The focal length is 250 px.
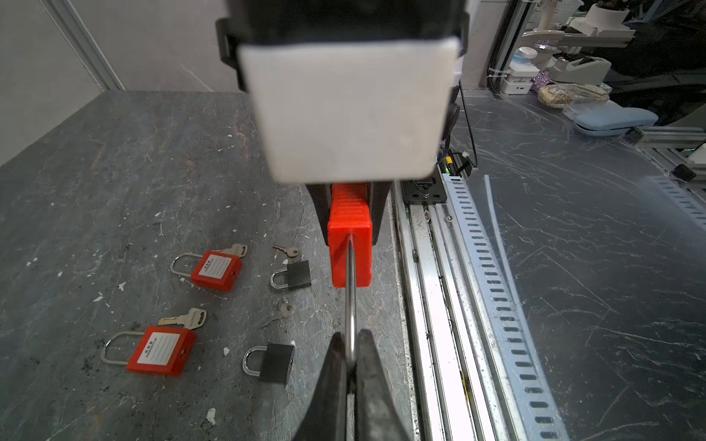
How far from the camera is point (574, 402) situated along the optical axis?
0.24 meters

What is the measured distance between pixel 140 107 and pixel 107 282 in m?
0.46

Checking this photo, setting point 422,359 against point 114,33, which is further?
point 114,33

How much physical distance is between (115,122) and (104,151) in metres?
0.11

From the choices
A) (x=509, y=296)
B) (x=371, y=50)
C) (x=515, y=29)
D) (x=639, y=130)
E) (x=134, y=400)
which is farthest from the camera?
(x=515, y=29)

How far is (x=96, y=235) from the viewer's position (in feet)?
1.18

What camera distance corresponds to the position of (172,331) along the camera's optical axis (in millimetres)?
262

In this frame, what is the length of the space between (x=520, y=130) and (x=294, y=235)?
0.52m

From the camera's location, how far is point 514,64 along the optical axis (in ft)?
2.08

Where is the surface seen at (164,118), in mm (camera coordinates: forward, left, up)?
(561, 425, 190)

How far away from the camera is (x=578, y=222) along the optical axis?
38.2 cm

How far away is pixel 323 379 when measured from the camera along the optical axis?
7.3cm

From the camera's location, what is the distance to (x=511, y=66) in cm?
62.8

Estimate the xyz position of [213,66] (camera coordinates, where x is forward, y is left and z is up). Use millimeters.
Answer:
(661, 370, 355)

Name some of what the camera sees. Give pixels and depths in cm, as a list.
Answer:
- red padlock [349,244]: 10.9 cm
- white-headed key [191,317]: 28.9 cm

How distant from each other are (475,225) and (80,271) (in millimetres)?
552

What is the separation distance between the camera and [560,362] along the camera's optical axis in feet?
0.86

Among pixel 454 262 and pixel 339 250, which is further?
pixel 454 262
